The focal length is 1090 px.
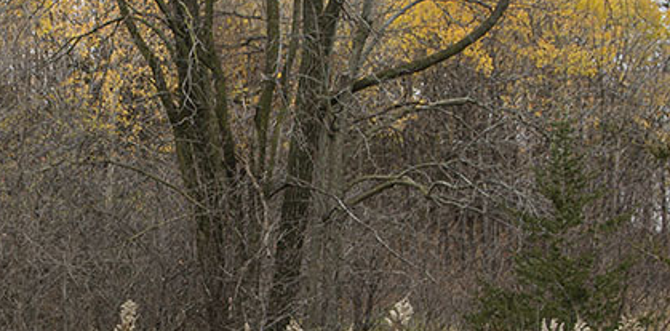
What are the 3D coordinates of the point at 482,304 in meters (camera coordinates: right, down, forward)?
(1.97, 1.89, 15.28)

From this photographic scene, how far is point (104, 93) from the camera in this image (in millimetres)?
19637

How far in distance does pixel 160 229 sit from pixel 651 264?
32.5ft

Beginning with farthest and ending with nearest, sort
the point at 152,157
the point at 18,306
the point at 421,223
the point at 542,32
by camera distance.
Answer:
the point at 542,32 > the point at 421,223 > the point at 152,157 > the point at 18,306

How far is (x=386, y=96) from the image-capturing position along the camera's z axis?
1689 centimetres

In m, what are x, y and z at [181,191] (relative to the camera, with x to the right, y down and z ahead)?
(-1.80, 0.30, 12.75)

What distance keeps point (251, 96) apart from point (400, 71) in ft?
11.8

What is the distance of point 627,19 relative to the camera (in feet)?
103

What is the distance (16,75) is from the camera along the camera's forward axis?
1652cm

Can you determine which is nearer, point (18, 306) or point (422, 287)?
point (18, 306)

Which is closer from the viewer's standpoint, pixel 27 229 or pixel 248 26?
pixel 27 229

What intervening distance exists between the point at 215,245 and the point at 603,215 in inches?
405

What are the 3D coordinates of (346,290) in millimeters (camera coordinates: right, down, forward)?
(152, 1895, 16781)

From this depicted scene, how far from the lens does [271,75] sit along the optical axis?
12484mm

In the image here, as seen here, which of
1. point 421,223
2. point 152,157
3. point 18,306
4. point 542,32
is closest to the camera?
point 18,306

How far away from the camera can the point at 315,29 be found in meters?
13.1

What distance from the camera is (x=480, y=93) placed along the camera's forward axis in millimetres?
27338

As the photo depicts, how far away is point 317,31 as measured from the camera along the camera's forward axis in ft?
42.9

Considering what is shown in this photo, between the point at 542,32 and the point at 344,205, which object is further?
the point at 542,32

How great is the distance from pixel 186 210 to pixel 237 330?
250cm

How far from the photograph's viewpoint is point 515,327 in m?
14.3

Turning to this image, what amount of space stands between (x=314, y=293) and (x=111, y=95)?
6.65m

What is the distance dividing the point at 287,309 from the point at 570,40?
20.2m
